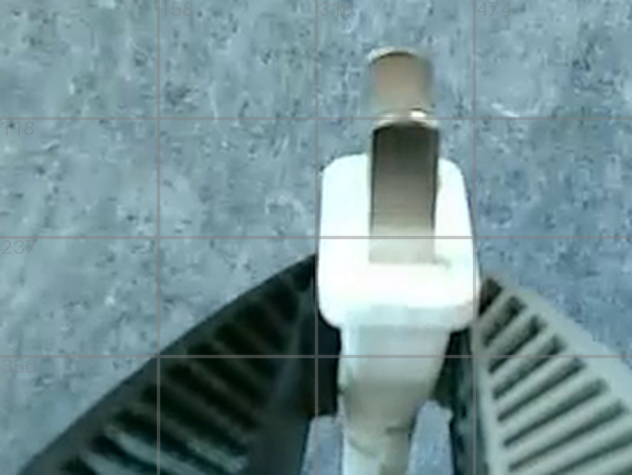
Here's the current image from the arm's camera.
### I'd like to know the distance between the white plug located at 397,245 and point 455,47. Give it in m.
0.096

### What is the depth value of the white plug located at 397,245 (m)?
0.106

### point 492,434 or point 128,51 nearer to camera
point 492,434

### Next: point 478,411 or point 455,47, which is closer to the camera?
point 478,411

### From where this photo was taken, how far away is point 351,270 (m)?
0.107

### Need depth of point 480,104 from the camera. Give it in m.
0.191

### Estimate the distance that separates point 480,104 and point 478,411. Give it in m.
0.099

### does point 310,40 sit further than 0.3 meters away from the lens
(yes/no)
No.

